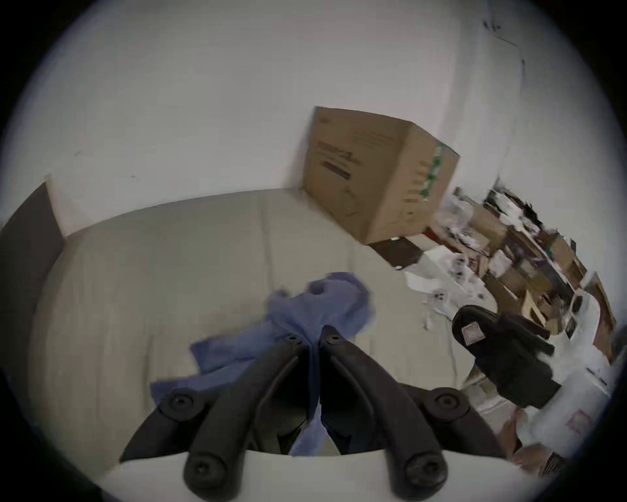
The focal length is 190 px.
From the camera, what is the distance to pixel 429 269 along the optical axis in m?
0.64

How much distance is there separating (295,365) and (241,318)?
0.37 meters

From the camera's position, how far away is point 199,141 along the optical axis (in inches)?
25.32

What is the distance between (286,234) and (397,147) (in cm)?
49.4

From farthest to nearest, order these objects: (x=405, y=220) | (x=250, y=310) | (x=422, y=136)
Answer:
(x=405, y=220) > (x=422, y=136) > (x=250, y=310)

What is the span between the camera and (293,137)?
0.87 m

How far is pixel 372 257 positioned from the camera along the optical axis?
2.198 ft

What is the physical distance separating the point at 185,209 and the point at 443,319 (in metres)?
1.10

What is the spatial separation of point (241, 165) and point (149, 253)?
1.989ft

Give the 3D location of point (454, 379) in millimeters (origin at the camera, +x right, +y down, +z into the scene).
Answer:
(378, 344, 322)

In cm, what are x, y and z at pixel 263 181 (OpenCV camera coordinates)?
(-27.9, -39.0, 95.6)

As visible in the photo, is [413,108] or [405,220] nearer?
[405,220]

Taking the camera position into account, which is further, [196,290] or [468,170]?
[468,170]

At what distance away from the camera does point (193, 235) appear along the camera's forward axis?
0.57 metres

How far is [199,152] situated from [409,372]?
1116 millimetres

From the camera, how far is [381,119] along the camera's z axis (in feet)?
1.69

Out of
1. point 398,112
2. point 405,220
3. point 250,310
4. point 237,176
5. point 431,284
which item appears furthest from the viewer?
point 398,112

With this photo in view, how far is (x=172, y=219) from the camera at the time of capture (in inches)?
24.71

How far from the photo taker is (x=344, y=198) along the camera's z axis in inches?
30.66

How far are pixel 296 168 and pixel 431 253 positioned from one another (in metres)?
0.84

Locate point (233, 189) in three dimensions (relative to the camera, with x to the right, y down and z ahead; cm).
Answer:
(-42.7, -33.1, 89.0)

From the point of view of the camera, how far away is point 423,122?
118.0 centimetres

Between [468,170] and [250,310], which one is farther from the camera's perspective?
[468,170]
